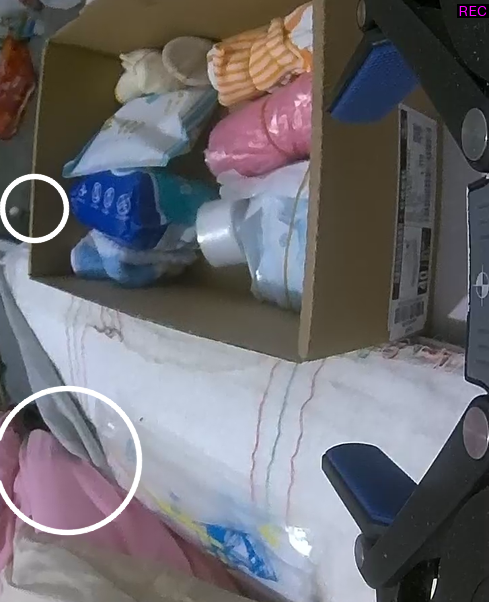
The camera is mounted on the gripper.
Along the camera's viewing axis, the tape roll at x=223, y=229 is 319 mm out.
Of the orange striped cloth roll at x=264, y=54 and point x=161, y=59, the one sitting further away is point x=161, y=59.
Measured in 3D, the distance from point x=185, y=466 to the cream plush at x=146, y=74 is 284 mm.
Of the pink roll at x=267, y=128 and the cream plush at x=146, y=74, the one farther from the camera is the cream plush.
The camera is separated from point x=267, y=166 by 305 mm.
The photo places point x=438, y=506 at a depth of 69 mm.
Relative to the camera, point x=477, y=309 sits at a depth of 64 mm.
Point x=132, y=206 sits 336 mm from the camera.
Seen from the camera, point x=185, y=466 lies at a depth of 321 mm.
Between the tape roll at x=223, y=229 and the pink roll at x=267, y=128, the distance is 70 mm.
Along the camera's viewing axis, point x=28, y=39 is 1895 mm out.
